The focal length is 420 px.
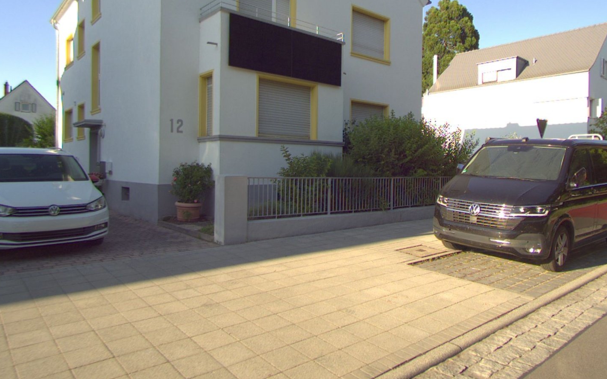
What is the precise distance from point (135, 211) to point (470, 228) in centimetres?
794

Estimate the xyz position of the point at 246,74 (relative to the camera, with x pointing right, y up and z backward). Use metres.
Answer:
(-1.31, 2.57, -9.62)

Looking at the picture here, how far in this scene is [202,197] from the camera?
9.33 m

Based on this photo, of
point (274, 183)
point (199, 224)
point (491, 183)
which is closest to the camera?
point (491, 183)

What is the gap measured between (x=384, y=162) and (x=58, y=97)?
15232mm

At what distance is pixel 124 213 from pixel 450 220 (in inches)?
327

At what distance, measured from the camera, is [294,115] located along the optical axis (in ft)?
35.5

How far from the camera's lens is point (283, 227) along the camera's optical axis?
8.02 metres

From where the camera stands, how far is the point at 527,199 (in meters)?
5.98

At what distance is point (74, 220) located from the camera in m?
6.24

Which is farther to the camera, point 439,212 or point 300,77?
point 300,77

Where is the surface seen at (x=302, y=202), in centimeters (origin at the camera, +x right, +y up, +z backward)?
(-3, -25, -880)

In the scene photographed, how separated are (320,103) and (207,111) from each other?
3.00 m

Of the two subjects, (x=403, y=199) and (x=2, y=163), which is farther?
(x=403, y=199)

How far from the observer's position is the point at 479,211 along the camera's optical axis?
20.5 feet

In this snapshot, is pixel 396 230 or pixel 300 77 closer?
pixel 396 230

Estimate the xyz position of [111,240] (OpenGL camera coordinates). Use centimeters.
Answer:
(-344, -87, -760)

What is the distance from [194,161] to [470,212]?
6.25 metres

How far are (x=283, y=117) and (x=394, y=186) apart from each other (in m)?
3.21

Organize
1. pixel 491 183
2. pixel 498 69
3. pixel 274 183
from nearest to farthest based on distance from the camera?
pixel 491 183 → pixel 274 183 → pixel 498 69

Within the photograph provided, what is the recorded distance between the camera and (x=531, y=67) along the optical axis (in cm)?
3077

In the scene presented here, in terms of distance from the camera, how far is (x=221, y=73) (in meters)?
9.25

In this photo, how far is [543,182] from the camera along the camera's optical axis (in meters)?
6.21
